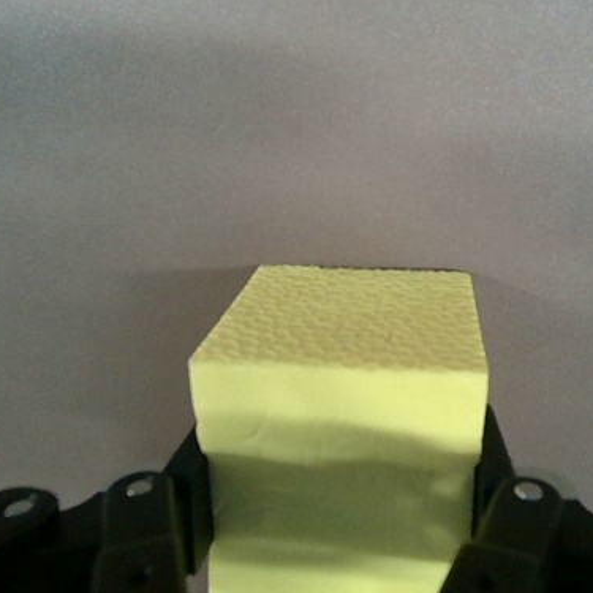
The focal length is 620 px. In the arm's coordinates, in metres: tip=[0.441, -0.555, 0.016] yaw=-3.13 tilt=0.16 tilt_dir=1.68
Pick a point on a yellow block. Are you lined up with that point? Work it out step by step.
Yellow block: pixel (343, 429)
Where the gripper would land: (350, 451)
Gap right in the image ≈ 0.001 m
Gap up in the image ≈ 0.029 m
Image right, in the arm's axes = (cos(yaw), sin(yaw)) = (cos(-3.13), sin(-3.13)) = (-1.000, -0.012)
Image up, in the arm's axes = (-sin(yaw), cos(yaw)) = (0.012, -1.000)
Move = gap right × image right + gap up × image up = 0.001 × (-1.000, -0.012) + 0.029 × (0.012, -1.000) = (-0.001, -0.029) m
Goal = tip + move = (0.441, -0.555) + (-0.001, -0.029) = (0.440, -0.584) m
Length of the move = √((-0.001)² + (-0.029)²) = 0.029 m
Lined up (within 0.02 m)? 0.029 ≥ 0.02, so no
